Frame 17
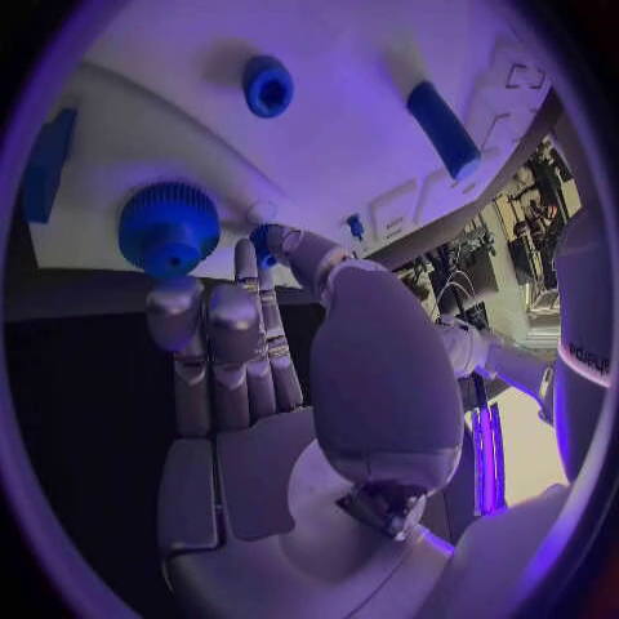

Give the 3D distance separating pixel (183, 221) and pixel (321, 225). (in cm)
12.1 centimeters

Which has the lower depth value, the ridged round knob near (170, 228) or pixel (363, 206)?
The ridged round knob near (170, 228)

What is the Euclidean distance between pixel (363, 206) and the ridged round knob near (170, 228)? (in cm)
15.8 centimeters

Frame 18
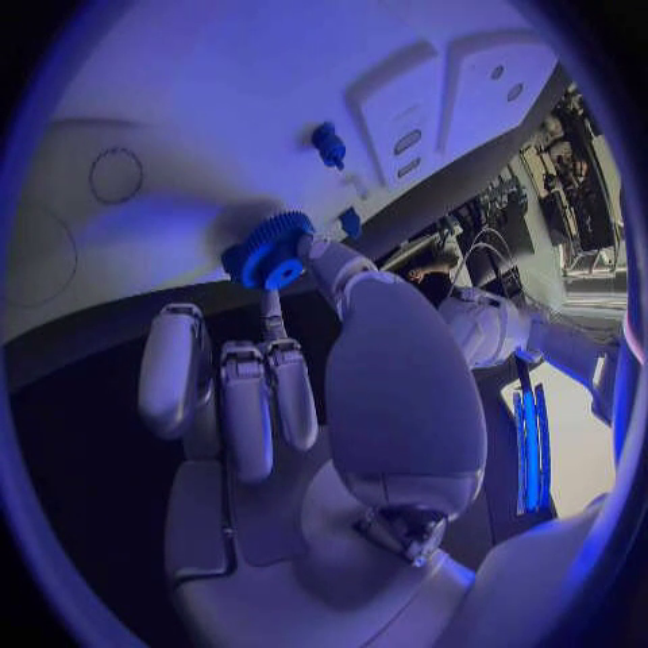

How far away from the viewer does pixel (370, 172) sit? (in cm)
13.2 centimeters

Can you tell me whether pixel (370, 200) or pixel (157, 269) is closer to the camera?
Pixel (157, 269)

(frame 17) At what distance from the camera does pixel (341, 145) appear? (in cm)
7.7 centimeters

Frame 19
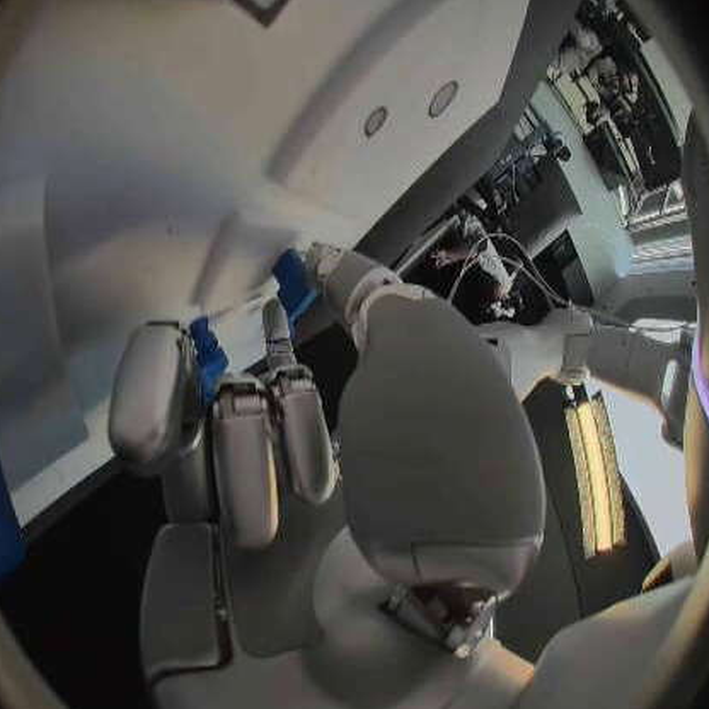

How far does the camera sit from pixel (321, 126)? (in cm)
6.8 centimeters

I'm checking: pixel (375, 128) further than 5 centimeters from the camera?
Yes

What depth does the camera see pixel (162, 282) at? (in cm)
6.9 centimeters

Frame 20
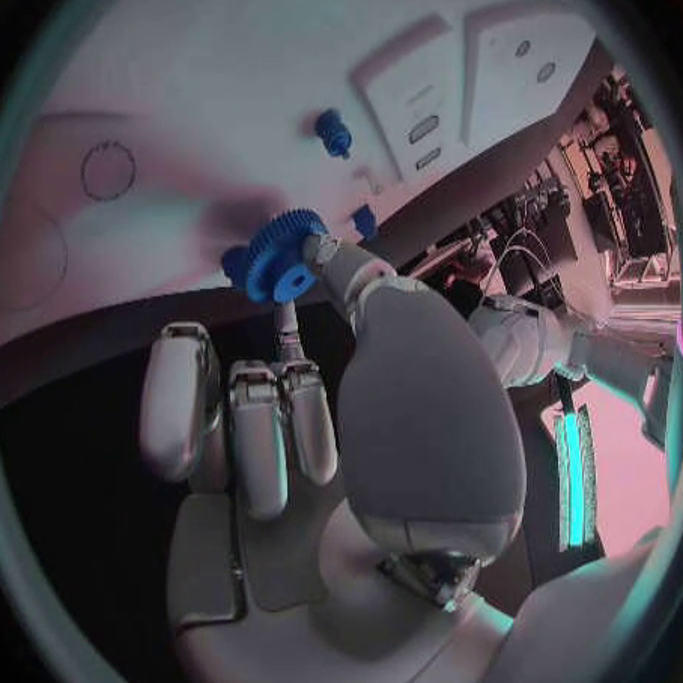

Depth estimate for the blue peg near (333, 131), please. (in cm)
8.0 centimeters

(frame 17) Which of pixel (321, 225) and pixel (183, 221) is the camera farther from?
Pixel (321, 225)

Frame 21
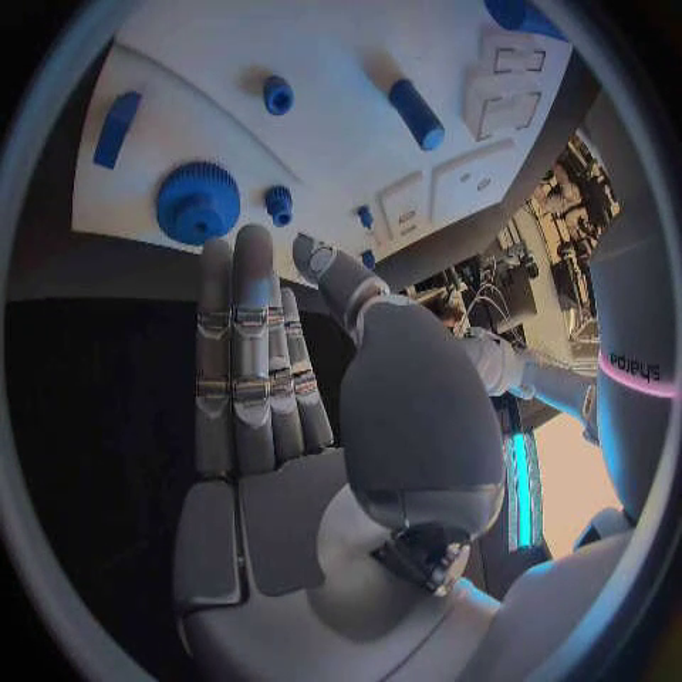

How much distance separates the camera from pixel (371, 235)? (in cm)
25.3 centimeters

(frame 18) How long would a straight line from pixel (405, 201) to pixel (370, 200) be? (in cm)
9.1 centimeters

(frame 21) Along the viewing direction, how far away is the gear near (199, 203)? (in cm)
9.2 centimeters

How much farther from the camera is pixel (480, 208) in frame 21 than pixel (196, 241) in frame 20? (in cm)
14.3 centimeters

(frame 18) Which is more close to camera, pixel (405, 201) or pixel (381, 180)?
Pixel (381, 180)

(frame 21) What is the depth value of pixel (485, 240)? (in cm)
43.7 centimeters

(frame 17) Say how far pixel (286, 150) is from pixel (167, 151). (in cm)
5.5 centimeters

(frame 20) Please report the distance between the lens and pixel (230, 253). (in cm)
12.8 centimeters

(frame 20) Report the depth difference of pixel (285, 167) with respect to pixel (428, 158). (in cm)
-3.9 centimeters

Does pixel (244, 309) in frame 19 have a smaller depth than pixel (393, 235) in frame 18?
Yes

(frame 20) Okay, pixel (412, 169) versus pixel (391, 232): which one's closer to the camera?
Pixel (412, 169)

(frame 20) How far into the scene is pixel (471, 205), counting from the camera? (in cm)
33.6 centimeters

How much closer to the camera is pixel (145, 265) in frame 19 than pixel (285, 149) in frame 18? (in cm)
2.4 centimeters

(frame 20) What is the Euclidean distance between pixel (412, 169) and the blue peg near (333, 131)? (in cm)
9.6 centimeters

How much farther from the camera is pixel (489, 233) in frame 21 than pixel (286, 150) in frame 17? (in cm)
32.6 centimeters

